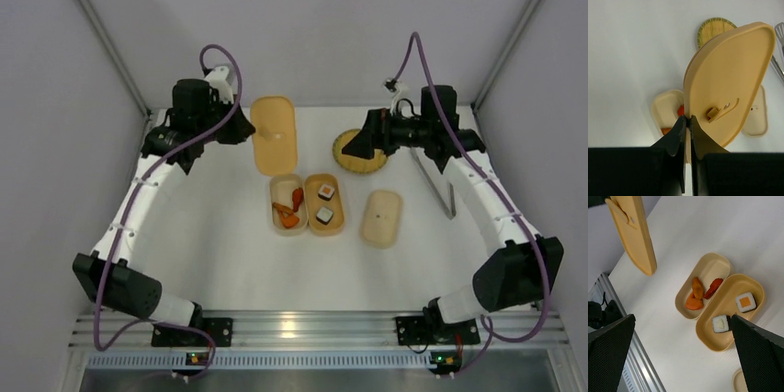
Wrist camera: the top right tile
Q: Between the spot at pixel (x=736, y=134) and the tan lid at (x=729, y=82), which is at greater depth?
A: the spot at pixel (x=736, y=134)
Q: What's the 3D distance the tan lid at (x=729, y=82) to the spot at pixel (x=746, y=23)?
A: 53.7 centimetres
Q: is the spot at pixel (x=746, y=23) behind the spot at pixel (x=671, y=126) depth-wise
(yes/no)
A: yes
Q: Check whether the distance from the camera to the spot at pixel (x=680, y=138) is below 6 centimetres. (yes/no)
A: no
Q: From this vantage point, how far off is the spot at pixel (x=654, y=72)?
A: 44.6 centimetres
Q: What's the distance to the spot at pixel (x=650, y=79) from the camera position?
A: 44.1 centimetres
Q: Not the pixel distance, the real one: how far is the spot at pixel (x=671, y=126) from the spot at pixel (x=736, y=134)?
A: 23.0 centimetres
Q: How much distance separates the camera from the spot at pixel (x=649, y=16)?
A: 46.3 centimetres
